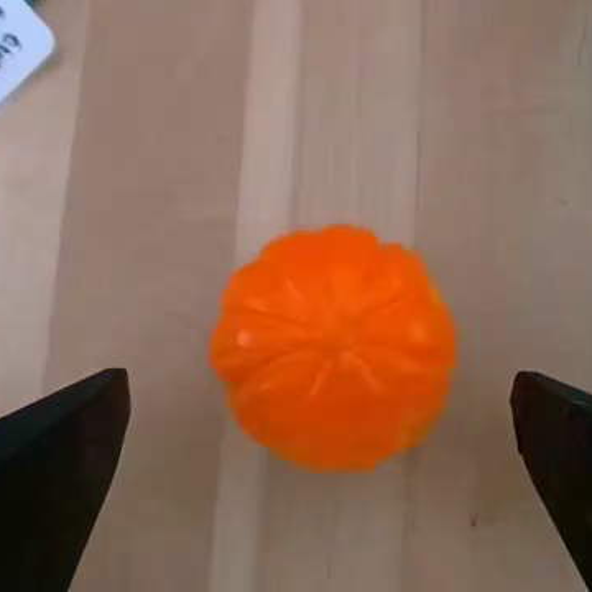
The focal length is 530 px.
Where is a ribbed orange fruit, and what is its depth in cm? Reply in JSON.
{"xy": [333, 344], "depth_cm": 9.6}
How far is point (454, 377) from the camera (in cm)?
12.9
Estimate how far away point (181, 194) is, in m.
0.138
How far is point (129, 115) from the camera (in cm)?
14.4
